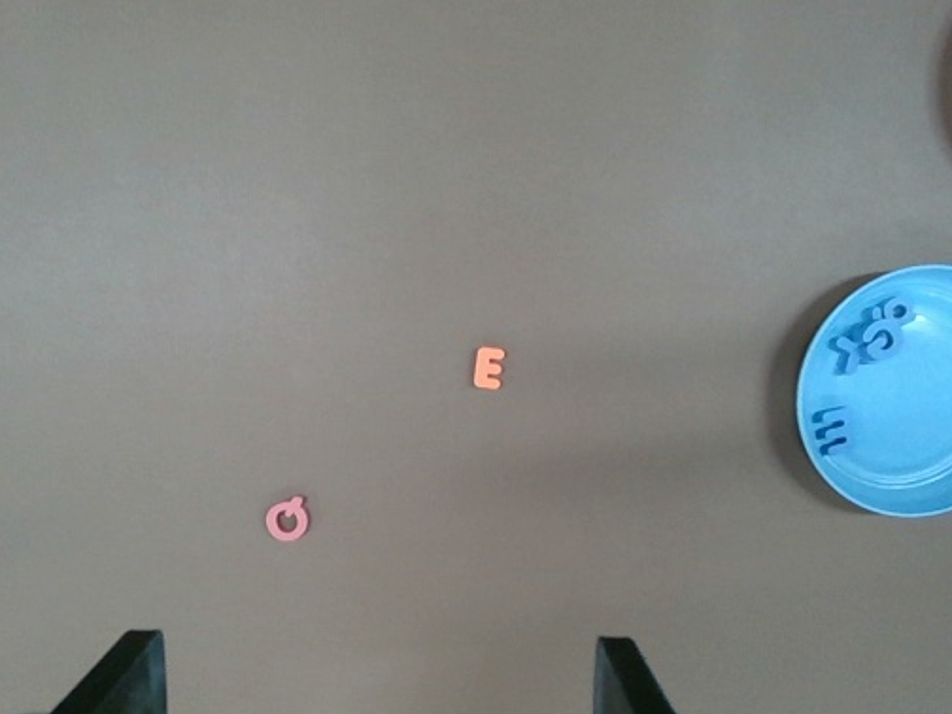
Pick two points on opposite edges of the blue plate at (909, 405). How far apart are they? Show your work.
True size ≈ 19.6 cm
Edges: (911, 269), (911, 516)
Size in the image = 516 − 269 = 247 px
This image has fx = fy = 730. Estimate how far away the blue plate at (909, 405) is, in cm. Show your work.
Distance = focal length × true size ÷ size in the image = 730 × 19.6 ÷ 247 = 57.9 cm
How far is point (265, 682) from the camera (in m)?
0.612
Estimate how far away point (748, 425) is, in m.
0.590
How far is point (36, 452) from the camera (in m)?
0.581
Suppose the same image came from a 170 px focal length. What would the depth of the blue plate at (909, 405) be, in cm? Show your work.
Distance = focal length × true size ÷ size in the image = 170 × 19.6 ÷ 247 = 13.5 cm
